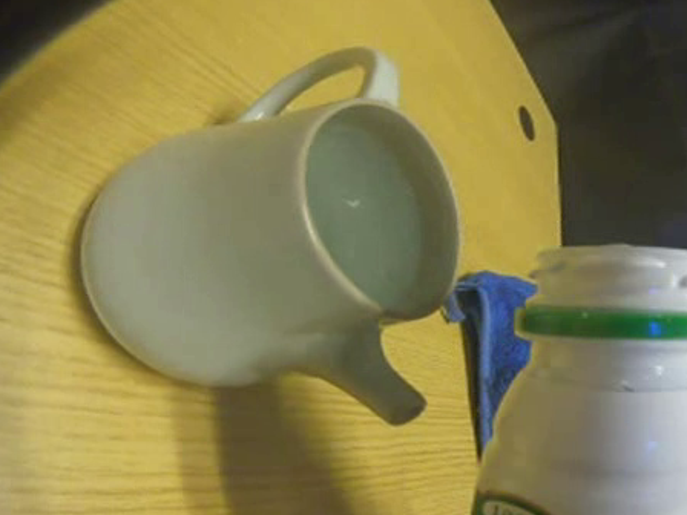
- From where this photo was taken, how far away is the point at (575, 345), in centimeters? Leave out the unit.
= 6.7
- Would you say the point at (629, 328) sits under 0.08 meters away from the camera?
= Yes
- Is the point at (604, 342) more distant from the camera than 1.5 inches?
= Yes
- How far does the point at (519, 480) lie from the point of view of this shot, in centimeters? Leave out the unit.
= 6.5
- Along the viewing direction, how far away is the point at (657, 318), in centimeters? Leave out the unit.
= 5.8
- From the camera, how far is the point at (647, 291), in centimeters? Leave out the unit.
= 6.3
